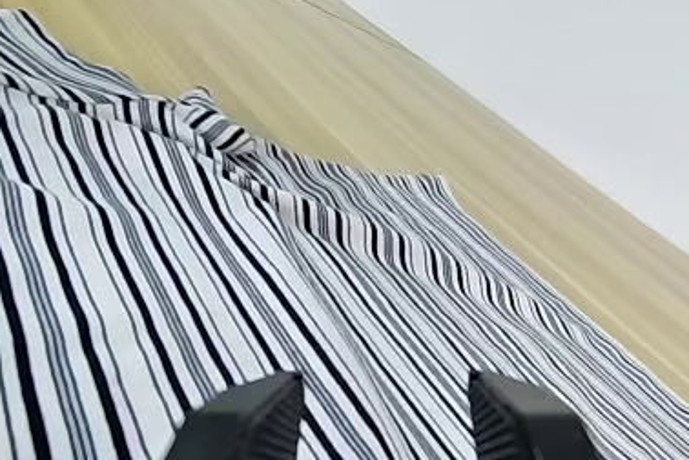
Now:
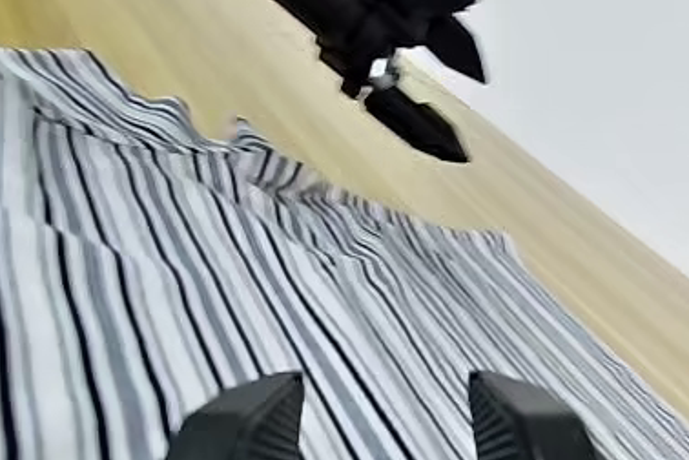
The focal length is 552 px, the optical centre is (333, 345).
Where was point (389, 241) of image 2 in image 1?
[326, 184]
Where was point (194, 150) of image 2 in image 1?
[125, 98]
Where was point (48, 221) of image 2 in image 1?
out of view
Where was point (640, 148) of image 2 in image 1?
[581, 90]
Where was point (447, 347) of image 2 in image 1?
[382, 280]
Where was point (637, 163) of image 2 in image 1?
[578, 105]
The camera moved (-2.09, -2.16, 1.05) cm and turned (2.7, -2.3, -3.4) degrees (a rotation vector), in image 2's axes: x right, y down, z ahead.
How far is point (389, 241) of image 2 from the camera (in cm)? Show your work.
Match in image 1: (326, 184)
Lens distortion: small
With the camera's turn undone = (326, 184) rotated by (-2.7, 2.3, 3.4) degrees = (357, 212)
Parallax in x = 357 - 389 = -32 px
Pixels from centre = 357 - 333 = 24 px
Depth = (focal length × move right - pixels from centre × move ahead) / parallax = (552 × (-2.09) - 24 × 1.05) / (-32) = (-1153.68 - 25.2) / (-32) = -1178.88 / (-32) = 36.8 cm
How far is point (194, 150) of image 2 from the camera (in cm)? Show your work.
Match in image 1: (125, 98)
Lens distortion: small
With the camera's turn undone = (125, 98) rotated by (-2.7, 2.3, 3.4) degrees = (167, 121)
Parallax in y = 121 - 150 = -29 px
Pixels from centre = 121 - 345 = -224 px
Depth = (focal length × move down - pixels from centre × move ahead) / parallax = (552 × (-2.16) - (-224) × 1.05) / (-29) = (-1192.32 - (-235.2)) / (-29) = -957.12 / (-29) = 33.0 cm
